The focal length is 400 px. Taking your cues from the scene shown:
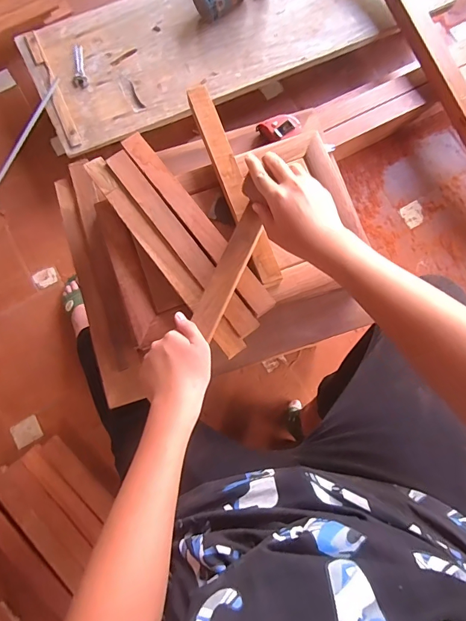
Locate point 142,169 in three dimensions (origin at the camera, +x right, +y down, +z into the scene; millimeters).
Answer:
(-134, -210, 588)

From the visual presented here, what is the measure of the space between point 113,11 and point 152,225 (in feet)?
3.486

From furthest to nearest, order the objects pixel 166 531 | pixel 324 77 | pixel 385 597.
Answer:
pixel 324 77, pixel 166 531, pixel 385 597

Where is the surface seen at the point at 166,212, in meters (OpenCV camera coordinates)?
(-0.097, -0.143, 0.576)

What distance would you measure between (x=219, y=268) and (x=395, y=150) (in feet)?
3.323

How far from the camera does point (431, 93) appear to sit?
119.0cm

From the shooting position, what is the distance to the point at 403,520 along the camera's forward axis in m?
0.365

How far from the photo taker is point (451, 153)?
124.5 cm

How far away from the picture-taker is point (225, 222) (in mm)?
612

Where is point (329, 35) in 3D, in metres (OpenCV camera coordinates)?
(0.286, -0.819, 1.177)

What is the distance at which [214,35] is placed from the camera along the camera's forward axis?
1.170 meters

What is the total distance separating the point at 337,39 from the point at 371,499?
1284mm

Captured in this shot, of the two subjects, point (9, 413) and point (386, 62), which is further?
point (386, 62)

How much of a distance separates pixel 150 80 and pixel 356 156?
646mm

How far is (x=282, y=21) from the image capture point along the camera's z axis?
47.60 inches

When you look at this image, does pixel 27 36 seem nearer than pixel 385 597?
No

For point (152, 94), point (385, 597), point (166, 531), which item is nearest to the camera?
point (385, 597)

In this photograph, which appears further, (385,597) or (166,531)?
(166,531)

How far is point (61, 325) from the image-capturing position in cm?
111.7

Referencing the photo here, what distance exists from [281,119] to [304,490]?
583 mm

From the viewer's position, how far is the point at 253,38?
3.851ft

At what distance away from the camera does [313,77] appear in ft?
4.140

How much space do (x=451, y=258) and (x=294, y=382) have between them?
60.5 centimetres
